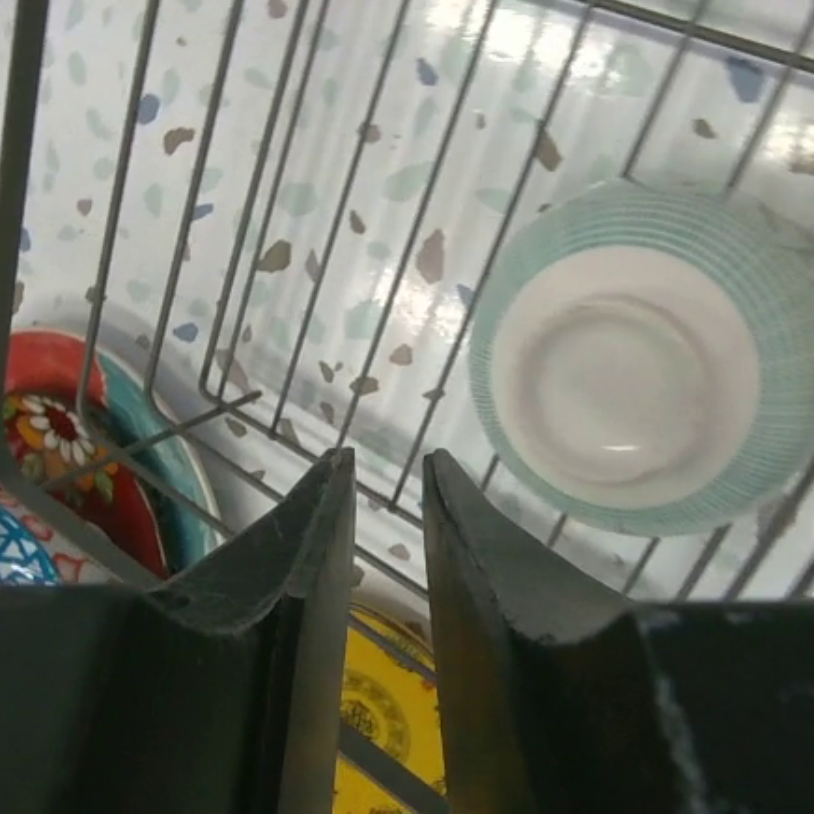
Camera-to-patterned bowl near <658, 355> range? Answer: The camera is 178 millimetres from the patterned bowl near <658, 355>.
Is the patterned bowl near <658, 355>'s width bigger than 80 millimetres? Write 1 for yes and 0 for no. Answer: 1
